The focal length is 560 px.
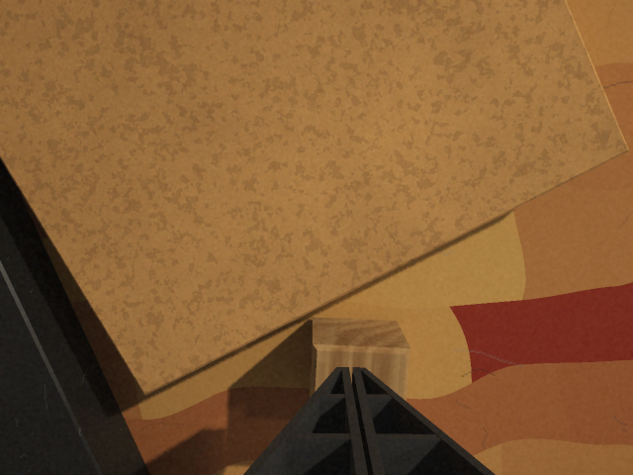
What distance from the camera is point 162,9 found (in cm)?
15.0

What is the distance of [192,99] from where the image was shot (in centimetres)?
15.4

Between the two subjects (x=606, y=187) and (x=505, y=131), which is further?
(x=606, y=187)

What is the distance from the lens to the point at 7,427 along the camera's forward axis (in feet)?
0.55

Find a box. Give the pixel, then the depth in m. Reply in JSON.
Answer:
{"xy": [279, 148], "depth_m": 0.157}

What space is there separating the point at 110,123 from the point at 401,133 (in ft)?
0.27

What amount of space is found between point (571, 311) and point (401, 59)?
0.11 metres

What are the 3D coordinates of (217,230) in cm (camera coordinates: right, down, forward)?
(-2.8, -0.2, 16.0)

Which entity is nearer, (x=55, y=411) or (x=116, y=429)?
(x=55, y=411)

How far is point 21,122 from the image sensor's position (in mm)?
155

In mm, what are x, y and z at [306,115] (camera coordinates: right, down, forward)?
(-3, -34, 155)

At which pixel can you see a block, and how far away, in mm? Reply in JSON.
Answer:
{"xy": [359, 350], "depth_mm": 165}

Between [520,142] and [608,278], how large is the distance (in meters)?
0.07

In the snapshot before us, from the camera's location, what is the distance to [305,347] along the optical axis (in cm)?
19.5

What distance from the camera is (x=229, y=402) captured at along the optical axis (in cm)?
19.8

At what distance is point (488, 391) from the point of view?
0.20 metres

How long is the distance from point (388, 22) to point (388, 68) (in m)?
0.01

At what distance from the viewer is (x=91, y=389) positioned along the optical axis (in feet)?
0.60
